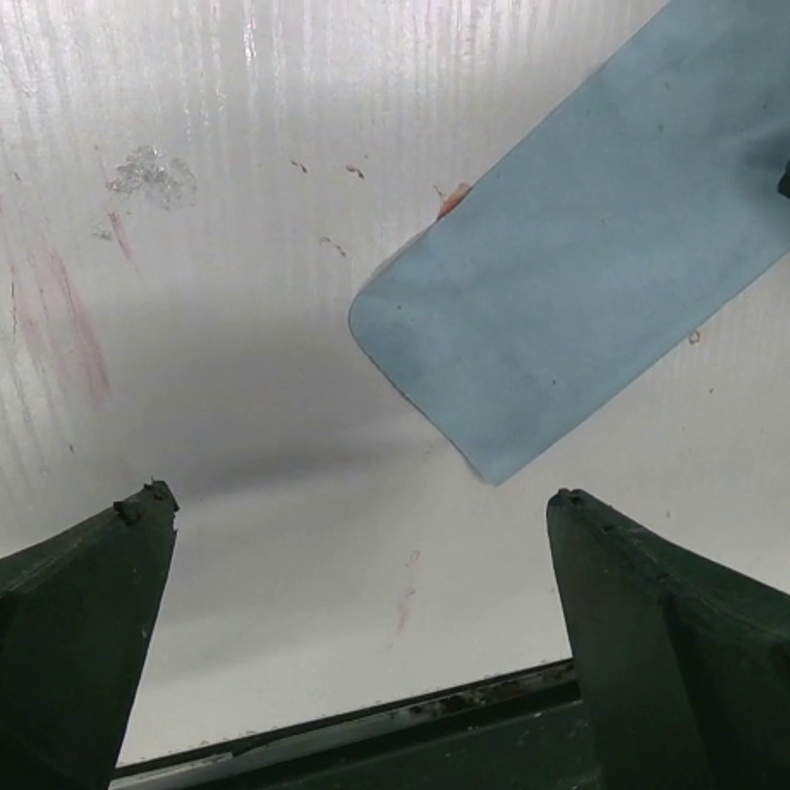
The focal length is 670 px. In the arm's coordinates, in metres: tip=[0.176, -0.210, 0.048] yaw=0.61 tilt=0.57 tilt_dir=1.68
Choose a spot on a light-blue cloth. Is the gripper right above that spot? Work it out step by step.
Light-blue cloth: at (634, 213)
Spot straight below the gripper: (329, 441)
Gap right in the picture ≈ 0.085 m
Gap up in the picture ≈ 0.057 m
Picture right, in the arm's axes = (cos(yaw), sin(yaw)) = (cos(0.61), sin(0.61)) = (0.820, 0.573)
Picture up, in the arm's axes = (-sin(yaw), cos(yaw)) = (-0.573, 0.820)
Move = gap right × picture right + gap up × picture up = 0.085 × (0.820, 0.573) + 0.057 × (-0.573, 0.820) = (0.037, 0.095) m
Target = tip + move = (0.176, -0.210) + (0.037, 0.095) = (0.213, -0.115) m
Distance to move = √(0.037² + 0.095²) = 0.102 m
Lined up (within 0.02 m)? 0.102 ≥ 0.02, so no
